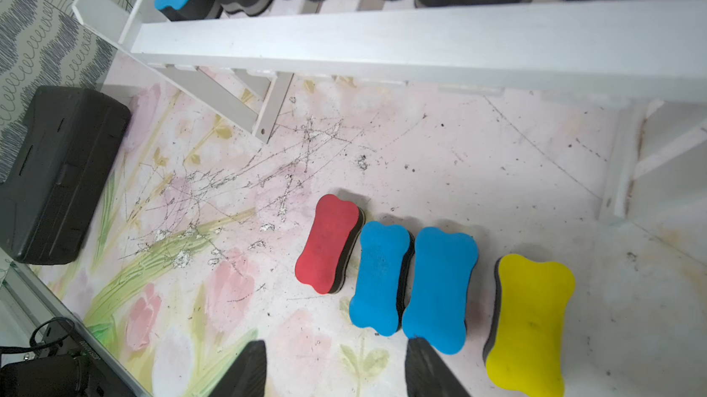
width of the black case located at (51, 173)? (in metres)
0.140 metres wide.

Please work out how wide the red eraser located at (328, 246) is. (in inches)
Around 1.5 inches, I'd say.

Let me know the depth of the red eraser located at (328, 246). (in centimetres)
It's about 22.6 centimetres away.

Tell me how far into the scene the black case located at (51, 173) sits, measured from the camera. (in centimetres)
Depth: 37.2 centimetres.

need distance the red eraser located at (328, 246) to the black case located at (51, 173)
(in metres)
Somewhere around 0.399 metres.

